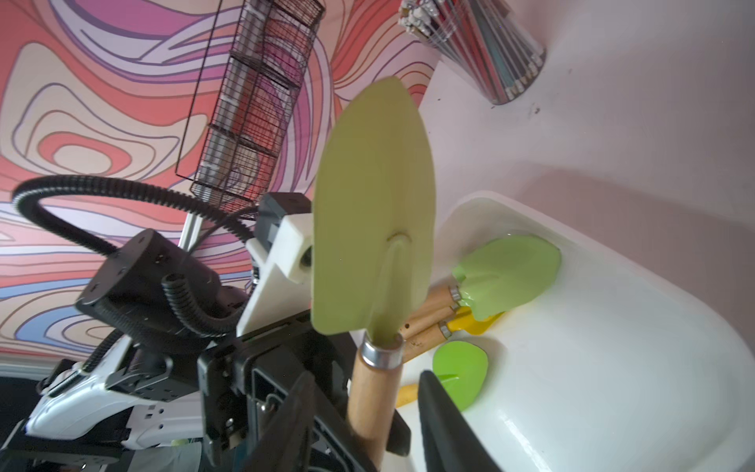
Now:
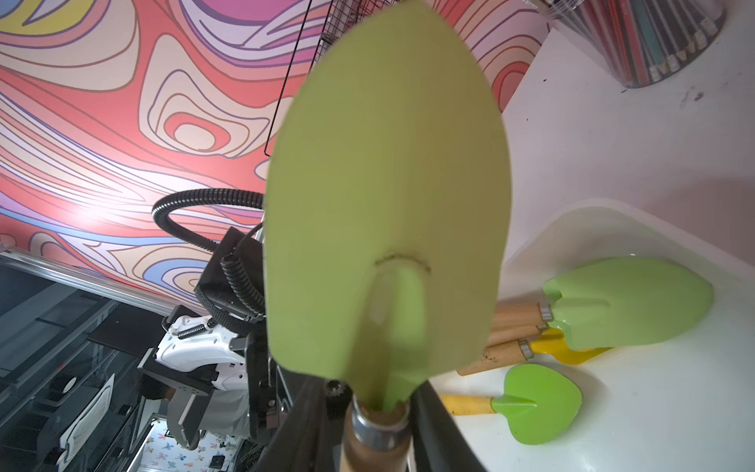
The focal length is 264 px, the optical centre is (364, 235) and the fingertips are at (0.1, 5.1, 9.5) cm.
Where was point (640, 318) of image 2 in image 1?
[519, 283]
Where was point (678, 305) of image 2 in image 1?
[540, 268]
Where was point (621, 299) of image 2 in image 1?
[506, 271]
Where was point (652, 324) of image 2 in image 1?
[527, 287]
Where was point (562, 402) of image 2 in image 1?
[476, 369]
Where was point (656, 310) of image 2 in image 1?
[528, 275]
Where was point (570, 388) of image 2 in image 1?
[480, 354]
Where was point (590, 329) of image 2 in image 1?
[488, 299]
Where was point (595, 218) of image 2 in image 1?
[480, 208]
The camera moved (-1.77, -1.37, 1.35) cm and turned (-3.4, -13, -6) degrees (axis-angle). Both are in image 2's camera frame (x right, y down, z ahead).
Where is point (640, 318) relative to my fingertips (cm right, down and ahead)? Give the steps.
Same point in image 1: (519, 283)
Lens distortion: small
With the camera's turn undone = (519, 283) rotated by (3.4, 13, 6) degrees = (604, 296)
Shift in x = 604 − 640 = -36 px
Pixels from centre = 604 − 364 = 240 px
Depth = (focal length × move right − pixels from centre × move ahead) / shift = (264 × (-1.77) − 240 × 1.35) / (-36) = (-467.28 − 324) / (-36) = -791.28 / (-36) = 22.0 cm
Right of the camera ≈ 23.1 cm
Down from the camera ≈ 6.4 cm
Offset = (right, down, depth) − fingertips = (23.1, 6.4, 22.0) − (0.1, 5.1, 9.5) = (23.0, 1.3, 12.5) cm
If I closed now, would that point be between the fingertips? no
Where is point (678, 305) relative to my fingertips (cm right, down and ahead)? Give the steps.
Same point in image 1: (540, 268)
Lens distortion: small
With the camera's turn undone = (540, 268) rotated by (3.4, 13, 6) degrees = (637, 283)
Shift in x = 637 − 678 = -41 px
Pixels from centre = 637 − 364 = 273 px
Depth = (focal length × move right − pixels from centre × move ahead) / shift = (264 × (-1.77) − 273 × 1.35) / (-41) = (-467.28 − 368.55) / (-41) = -835.83 / (-41) = 20.4 cm
Right of the camera ≈ 24.3 cm
Down from the camera ≈ 5.0 cm
Offset = (right, down, depth) − fingertips = (24.3, 5.0, 20.4) − (0.1, 5.1, 9.5) = (24.2, -0.1, 10.9) cm
If I closed now, would that point be between the fingertips? no
